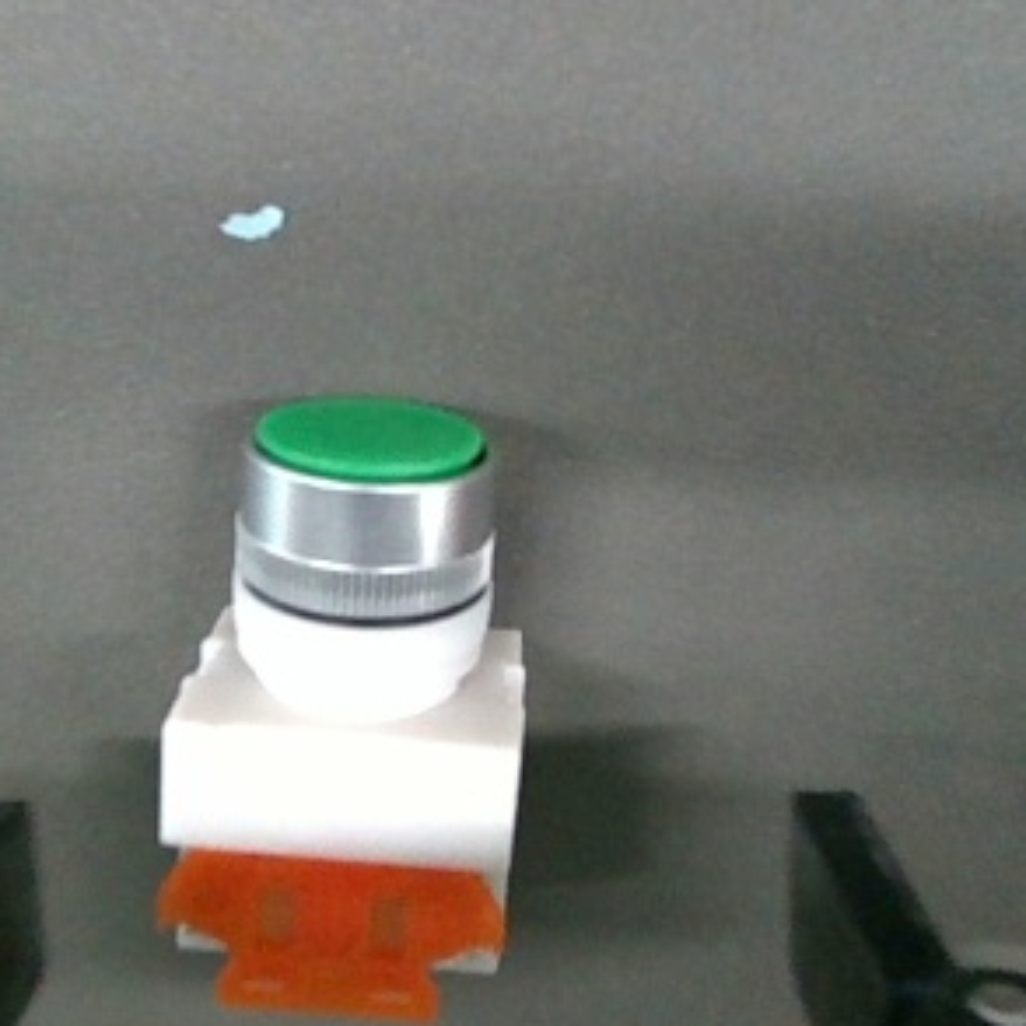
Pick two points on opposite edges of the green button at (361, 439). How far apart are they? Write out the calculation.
Actual size ~ 2.5 cm
Edge pixels: (257, 439), (484, 439)
Size in pixels = 484 - 257 = 227 px
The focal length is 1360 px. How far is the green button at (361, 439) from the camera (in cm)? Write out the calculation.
Distance from the camera = focal length * actual size / size in pixels = 1360 * 2.5 / 227 = 15.0 cm
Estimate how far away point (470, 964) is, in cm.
15.1
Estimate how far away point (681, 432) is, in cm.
16.0
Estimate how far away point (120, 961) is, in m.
0.181
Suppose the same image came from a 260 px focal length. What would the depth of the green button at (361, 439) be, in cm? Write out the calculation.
Distance from the camera = focal length * actual size / size in pixels = 260 * 2.5 / 227 = 2.9 cm
